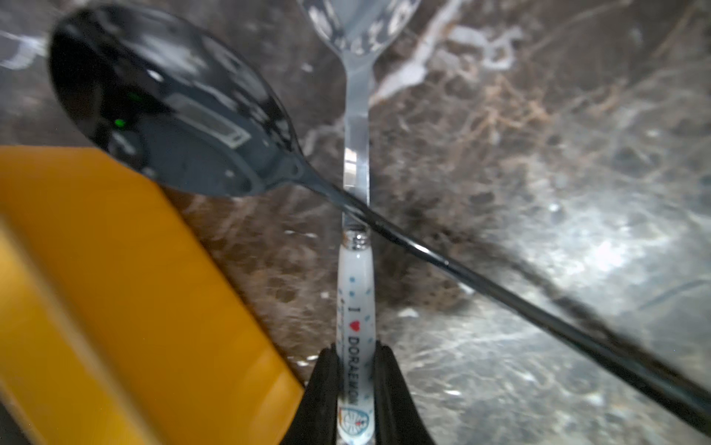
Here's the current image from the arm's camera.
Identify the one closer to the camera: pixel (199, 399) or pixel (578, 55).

pixel (578, 55)

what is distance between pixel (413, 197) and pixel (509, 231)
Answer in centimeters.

3.5

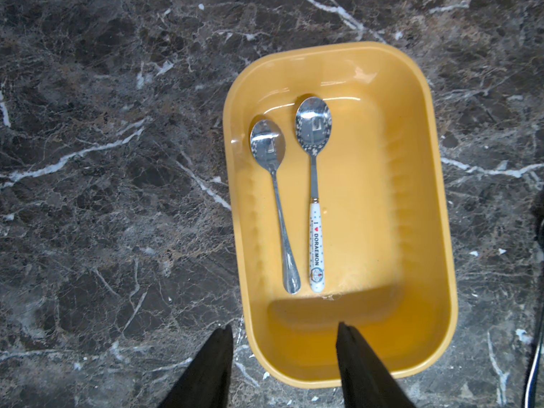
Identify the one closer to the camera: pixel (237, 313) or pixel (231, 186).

pixel (231, 186)

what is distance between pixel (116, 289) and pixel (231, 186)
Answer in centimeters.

17.7

